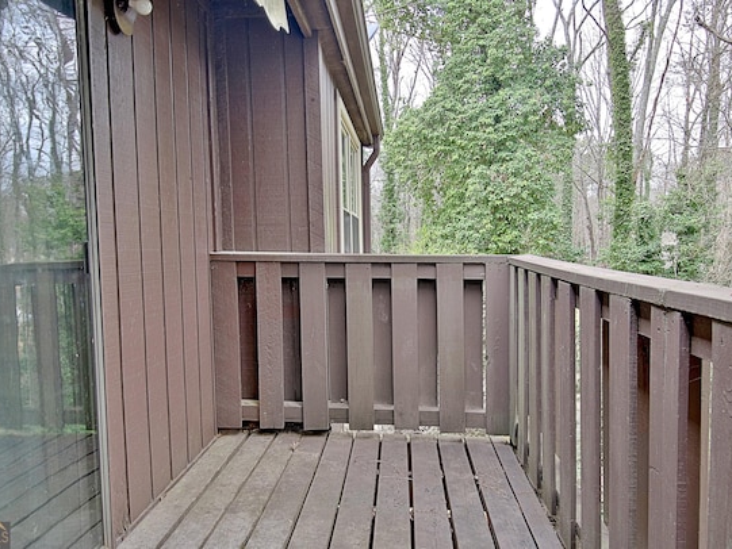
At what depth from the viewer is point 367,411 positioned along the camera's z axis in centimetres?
255

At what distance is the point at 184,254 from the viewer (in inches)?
87.0

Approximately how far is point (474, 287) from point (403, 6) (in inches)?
538

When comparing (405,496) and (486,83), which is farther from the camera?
(486,83)

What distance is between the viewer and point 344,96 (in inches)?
191

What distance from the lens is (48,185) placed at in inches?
53.7

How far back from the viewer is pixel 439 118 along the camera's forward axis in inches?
496

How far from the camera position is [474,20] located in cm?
1249

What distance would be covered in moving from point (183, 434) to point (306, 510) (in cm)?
69

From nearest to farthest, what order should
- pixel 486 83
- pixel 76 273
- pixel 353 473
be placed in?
pixel 76 273, pixel 353 473, pixel 486 83

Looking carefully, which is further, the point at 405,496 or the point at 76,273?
the point at 405,496

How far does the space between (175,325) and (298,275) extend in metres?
0.68

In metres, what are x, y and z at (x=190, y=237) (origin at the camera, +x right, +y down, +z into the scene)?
(-0.82, -0.17, 2.27)

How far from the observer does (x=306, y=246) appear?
2934 millimetres

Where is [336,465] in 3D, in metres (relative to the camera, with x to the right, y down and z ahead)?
(-0.13, 0.86, 2.20)

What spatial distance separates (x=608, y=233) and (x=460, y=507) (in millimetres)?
13070

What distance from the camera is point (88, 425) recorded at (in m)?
1.51

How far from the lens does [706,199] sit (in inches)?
379

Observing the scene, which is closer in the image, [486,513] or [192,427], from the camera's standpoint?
[486,513]

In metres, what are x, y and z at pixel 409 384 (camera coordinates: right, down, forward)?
(0.22, 0.56, 2.52)

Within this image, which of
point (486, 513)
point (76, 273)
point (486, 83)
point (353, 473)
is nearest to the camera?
point (76, 273)

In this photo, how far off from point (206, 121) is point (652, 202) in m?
11.5

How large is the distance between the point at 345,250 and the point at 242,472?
129 inches
